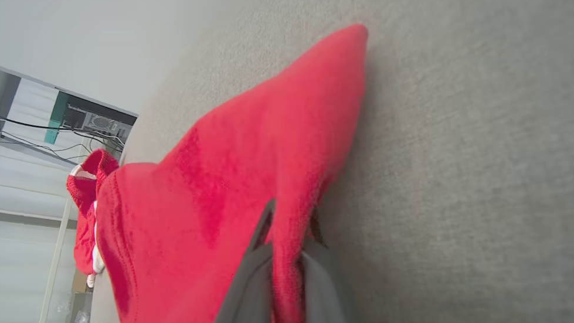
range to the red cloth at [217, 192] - 147mm.
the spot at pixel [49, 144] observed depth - 1195mm.
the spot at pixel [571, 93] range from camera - 69mm.
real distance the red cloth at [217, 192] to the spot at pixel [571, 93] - 136mm.
